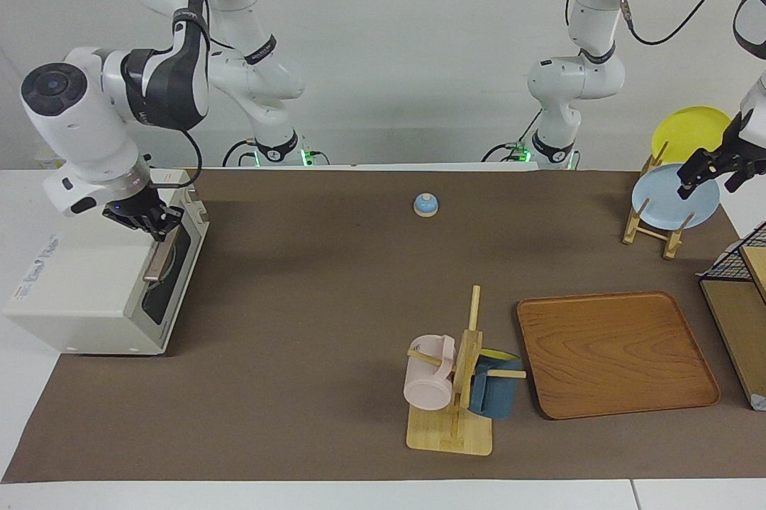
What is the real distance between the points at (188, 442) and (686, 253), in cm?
119.1
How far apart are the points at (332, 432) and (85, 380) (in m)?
0.515
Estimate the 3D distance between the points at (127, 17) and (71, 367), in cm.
120.1
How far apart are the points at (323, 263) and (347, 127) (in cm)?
99.0
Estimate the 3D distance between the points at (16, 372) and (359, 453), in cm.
72.2
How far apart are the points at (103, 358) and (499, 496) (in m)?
0.830
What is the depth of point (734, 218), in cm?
116.9
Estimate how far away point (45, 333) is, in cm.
79.0
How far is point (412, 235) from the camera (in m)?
1.110
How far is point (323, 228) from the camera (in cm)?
111.7
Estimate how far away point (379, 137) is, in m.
1.932
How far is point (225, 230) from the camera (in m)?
1.106
